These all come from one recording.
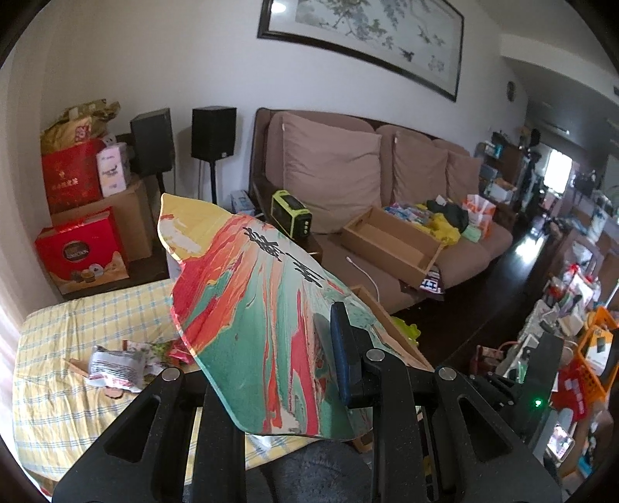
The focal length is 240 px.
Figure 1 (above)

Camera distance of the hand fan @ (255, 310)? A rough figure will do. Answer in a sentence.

It's about 10 cm away.

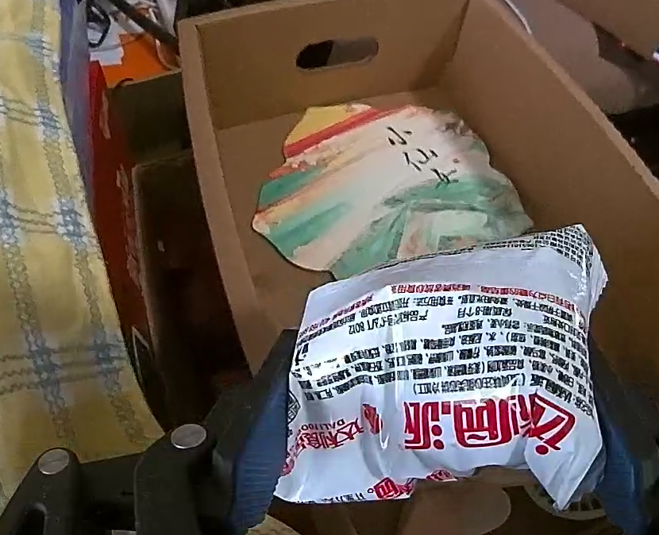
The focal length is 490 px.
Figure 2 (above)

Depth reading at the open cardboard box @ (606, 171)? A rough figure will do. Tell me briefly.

About 26 cm from the camera.

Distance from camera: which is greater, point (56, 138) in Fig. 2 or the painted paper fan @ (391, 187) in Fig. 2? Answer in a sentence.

The painted paper fan @ (391, 187) in Fig. 2 sits farther back.

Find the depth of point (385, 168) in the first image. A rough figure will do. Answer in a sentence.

Its depth is about 121 cm.

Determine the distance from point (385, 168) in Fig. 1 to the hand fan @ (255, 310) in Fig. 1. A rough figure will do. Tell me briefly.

Best guess: 129 cm.

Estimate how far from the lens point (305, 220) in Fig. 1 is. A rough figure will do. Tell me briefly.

Close to 63 cm.

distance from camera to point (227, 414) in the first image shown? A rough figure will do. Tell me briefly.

Depth: 5 cm.

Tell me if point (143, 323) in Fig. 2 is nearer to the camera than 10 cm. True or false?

false

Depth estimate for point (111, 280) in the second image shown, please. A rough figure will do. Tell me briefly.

About 24 cm from the camera.

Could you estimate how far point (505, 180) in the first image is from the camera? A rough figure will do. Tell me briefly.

Maybe 192 cm.

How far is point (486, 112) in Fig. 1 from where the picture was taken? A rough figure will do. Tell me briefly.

Roughly 173 cm from the viewpoint.

